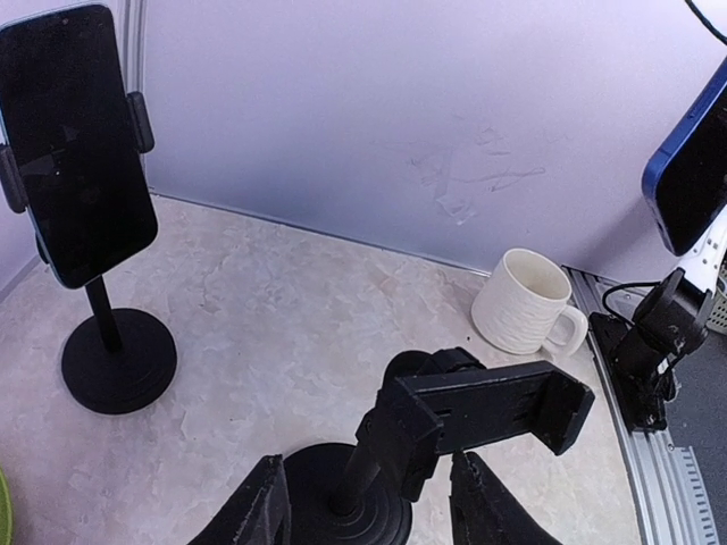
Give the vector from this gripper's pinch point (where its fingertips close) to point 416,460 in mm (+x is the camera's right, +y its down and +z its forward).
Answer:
(11, -5, -4)

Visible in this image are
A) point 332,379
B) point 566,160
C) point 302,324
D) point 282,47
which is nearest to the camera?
point 332,379

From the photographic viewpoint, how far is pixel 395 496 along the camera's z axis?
0.271 meters

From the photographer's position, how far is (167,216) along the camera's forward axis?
0.495 m

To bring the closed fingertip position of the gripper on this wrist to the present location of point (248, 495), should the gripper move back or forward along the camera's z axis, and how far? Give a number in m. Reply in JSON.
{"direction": "back", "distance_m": 0.022}

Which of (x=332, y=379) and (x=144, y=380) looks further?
(x=332, y=379)

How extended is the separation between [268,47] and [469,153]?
31.0 centimetres

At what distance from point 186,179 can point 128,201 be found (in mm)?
445

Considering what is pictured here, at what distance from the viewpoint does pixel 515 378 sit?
117mm

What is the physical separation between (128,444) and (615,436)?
481mm

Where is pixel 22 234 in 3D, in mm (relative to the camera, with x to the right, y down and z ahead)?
(-413, -47, 358)

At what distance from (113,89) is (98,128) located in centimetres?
2.2

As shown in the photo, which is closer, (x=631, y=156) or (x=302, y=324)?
(x=302, y=324)

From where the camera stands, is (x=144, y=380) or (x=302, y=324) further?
(x=302, y=324)

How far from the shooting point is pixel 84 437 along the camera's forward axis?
0.250 metres

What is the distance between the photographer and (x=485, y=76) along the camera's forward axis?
45.9 cm

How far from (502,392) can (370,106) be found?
46.8cm

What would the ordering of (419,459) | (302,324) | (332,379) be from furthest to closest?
(302,324), (332,379), (419,459)

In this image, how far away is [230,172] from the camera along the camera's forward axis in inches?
22.96

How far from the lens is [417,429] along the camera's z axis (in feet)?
0.296

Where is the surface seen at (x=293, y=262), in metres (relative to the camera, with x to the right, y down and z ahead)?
(-0.086, -0.013, 0.479)

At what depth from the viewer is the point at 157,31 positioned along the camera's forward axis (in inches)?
17.69

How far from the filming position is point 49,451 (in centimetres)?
22.9

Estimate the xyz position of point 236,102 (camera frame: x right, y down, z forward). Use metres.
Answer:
(-0.181, -0.241, 0.514)

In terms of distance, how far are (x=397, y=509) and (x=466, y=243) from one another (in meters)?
0.440

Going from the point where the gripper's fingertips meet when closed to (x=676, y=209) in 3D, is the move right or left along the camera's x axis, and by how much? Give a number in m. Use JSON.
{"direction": "right", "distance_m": 0.121}

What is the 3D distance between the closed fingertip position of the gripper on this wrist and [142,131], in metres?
0.201
